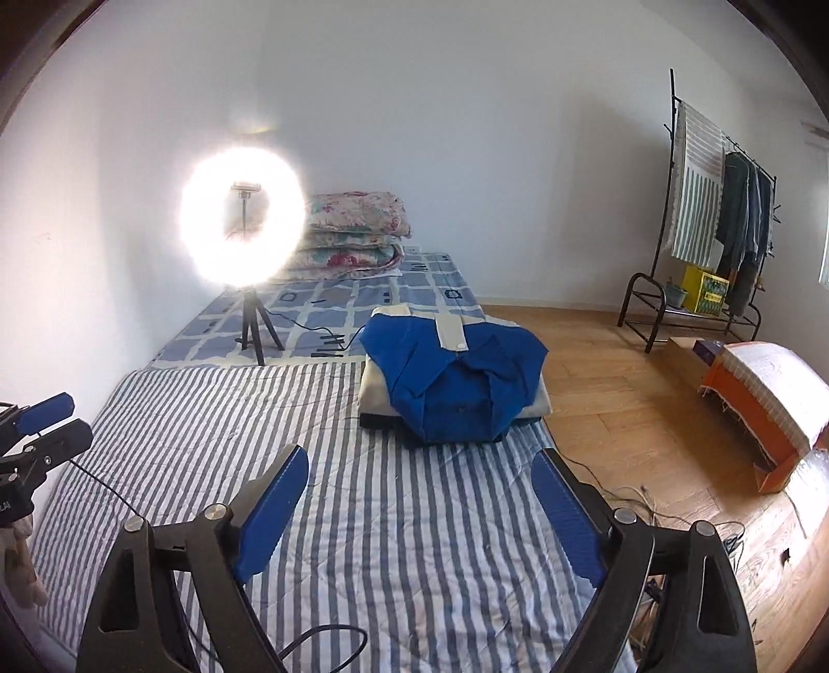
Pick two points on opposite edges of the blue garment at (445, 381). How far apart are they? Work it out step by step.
Physical size ≈ 23.7 cm
Endpoints: (384, 376), (536, 389)
Size in the image = sqrt((536 - 384)^2 + (389 - 376)^2) = 153 px
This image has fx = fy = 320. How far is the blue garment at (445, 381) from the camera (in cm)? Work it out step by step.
Distance = focal length * physical size / size in the image = 320 * 23.7 / 153 = 49.6 cm
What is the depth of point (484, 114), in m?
1.249
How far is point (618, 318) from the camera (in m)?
1.757
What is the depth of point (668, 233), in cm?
123.3
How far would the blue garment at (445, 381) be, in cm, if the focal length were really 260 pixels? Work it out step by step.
Distance = focal length * physical size / size in the image = 260 * 23.7 / 153 = 40.3 cm
